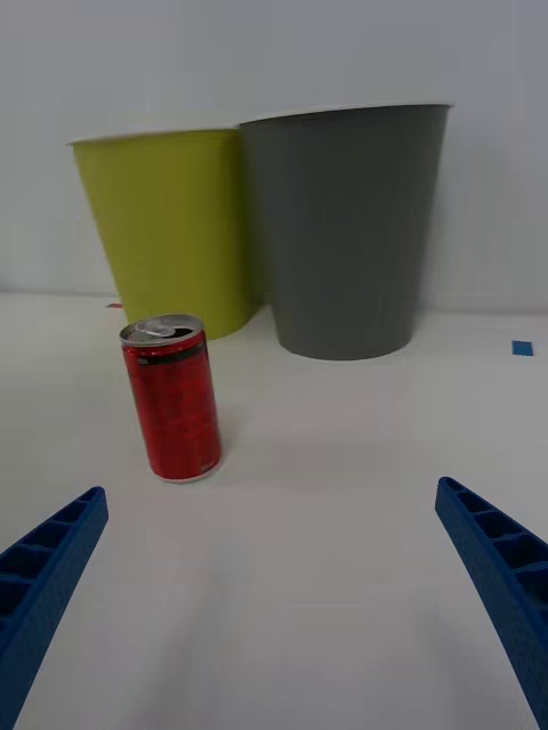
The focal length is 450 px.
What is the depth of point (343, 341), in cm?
45.6
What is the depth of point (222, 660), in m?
0.194
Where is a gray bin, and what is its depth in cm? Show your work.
Pixel: (343, 221)
Edges: (344, 109), (362, 357)
Size in pixels = √((362 - 344)² + (357 - 109)²) = 249 px
Physical size ≈ 22.7 cm
Distance = focal length × physical size / size in pixels = 450 × 22.7 / 249 = 41.0 cm
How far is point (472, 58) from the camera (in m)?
0.456
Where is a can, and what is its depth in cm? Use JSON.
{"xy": [170, 376], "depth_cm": 26.9}
